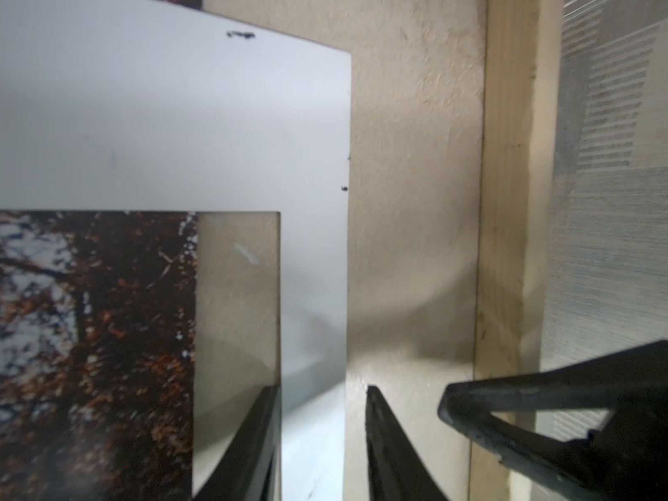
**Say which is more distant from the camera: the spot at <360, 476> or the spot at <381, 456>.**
the spot at <360, 476>

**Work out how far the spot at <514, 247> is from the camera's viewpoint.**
around 4.6 inches

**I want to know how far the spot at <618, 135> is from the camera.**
around 6.3 inches

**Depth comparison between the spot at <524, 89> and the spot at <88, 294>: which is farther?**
the spot at <524, 89>

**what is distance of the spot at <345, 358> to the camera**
around 4.1 inches

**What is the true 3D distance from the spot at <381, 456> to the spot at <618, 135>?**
around 7.9 inches

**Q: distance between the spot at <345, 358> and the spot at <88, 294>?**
around 3.1 inches

